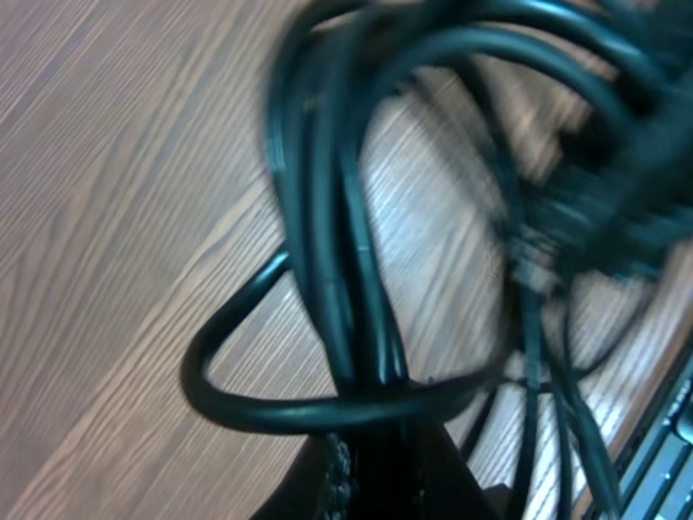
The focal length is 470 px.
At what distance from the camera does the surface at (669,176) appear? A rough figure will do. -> 7 cm
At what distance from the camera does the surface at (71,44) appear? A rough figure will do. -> 44 cm
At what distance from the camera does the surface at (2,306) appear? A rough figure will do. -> 41 cm
